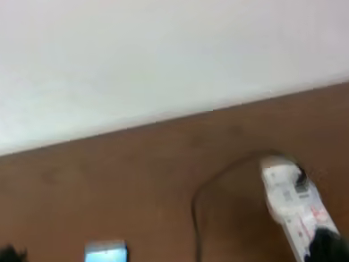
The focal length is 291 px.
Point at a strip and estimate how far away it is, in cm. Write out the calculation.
Position in the image: (290, 211)
Edge pixels: (285, 231), (327, 211)
Size in pixels = sqrt((327 - 285)**2 + (231 - 211)**2) = 47 px
True size ~ 6.9 cm
Depth = focal length * true size / size in pixels = 291 * 6.9 / 47 = 42.7 cm
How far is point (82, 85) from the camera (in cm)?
58.7
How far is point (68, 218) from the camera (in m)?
0.54
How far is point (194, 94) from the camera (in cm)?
61.9
